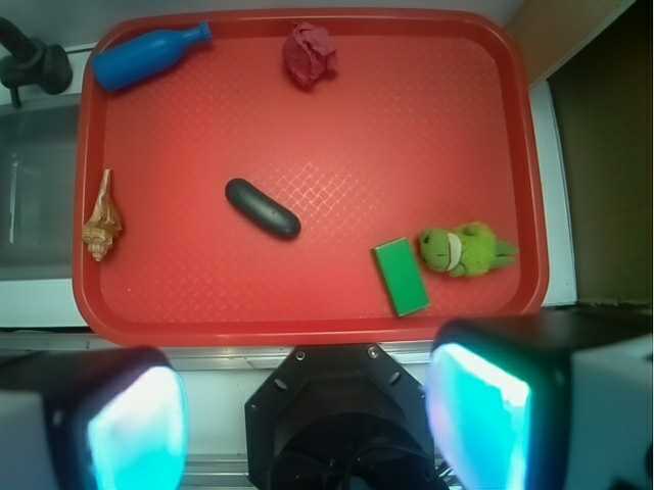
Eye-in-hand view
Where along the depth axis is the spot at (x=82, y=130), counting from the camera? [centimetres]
approximately 28.6 centimetres
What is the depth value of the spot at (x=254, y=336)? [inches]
approximately 10.7 inches
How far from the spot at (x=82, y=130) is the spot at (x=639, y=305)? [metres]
approximately 0.485 metres
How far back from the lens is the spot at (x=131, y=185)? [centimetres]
approximately 29.2 centimetres
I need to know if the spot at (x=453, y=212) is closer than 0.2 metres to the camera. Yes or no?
no
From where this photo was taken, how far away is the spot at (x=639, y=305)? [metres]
approximately 0.235 metres
